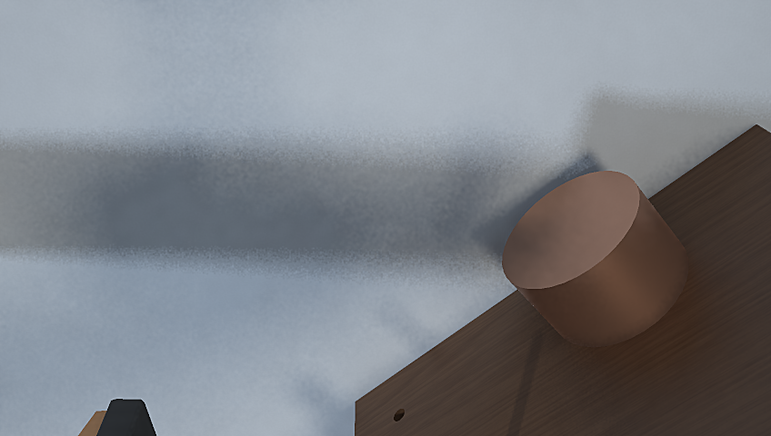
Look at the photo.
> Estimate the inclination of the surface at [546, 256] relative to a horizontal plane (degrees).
around 90°
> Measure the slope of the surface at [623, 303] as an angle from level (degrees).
around 2°
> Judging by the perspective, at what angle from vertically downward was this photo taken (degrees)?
around 28°
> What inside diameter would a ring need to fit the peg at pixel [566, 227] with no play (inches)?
around 2 in
